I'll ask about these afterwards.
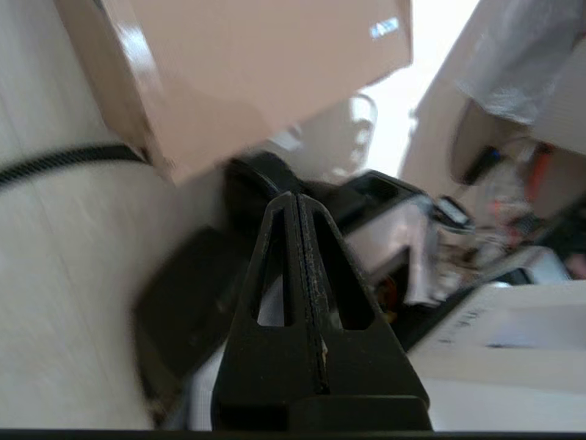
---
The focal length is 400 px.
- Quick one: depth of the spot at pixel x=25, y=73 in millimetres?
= 390
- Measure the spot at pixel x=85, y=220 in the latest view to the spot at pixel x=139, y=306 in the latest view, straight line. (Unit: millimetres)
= 150
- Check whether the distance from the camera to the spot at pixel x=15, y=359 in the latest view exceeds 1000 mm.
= No
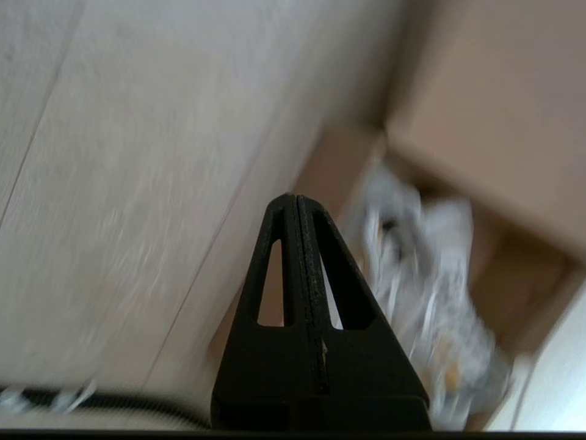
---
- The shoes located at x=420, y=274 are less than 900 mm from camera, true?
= Yes
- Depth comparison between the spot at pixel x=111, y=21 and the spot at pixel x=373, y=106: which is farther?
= spot at pixel x=373, y=106
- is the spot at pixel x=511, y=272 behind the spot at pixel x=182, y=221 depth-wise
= Yes
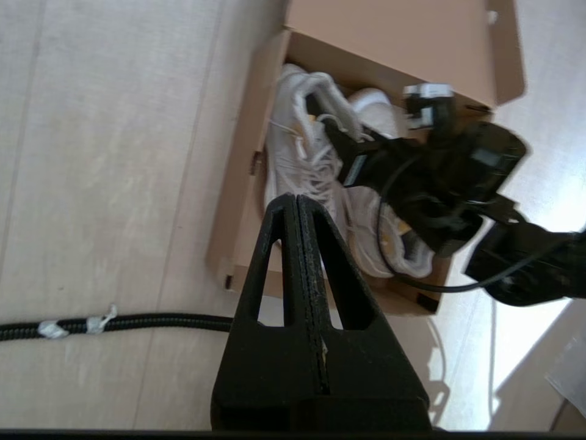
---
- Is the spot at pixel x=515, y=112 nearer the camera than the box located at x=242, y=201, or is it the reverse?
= box located at x=242, y=201
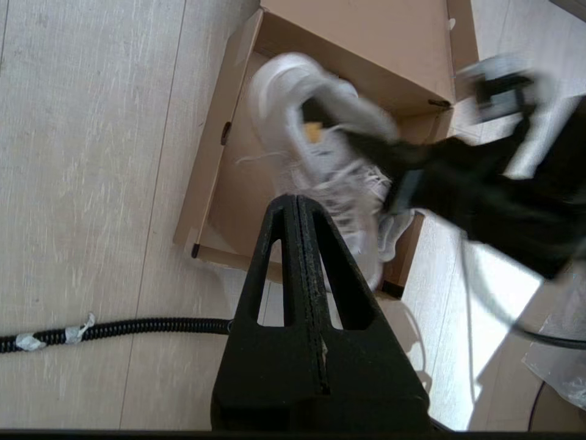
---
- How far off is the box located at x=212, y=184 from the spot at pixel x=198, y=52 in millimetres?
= 217
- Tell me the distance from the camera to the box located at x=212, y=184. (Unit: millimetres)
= 471
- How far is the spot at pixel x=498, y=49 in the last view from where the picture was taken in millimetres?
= 827
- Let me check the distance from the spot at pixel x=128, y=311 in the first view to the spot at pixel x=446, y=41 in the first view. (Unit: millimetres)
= 811
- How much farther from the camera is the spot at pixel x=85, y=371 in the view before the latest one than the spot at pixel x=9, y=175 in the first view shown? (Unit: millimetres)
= 116
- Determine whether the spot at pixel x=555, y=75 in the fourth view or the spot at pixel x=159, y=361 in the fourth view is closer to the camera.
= spot at pixel x=159, y=361 in the fourth view
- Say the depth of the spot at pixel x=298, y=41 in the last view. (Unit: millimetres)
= 532
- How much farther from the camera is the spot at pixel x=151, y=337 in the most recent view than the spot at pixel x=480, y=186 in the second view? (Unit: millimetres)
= 180
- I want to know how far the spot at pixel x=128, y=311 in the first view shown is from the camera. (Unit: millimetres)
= 585
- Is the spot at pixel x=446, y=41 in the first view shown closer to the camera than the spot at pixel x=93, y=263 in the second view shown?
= No
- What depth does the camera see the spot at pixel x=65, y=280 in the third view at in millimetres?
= 503
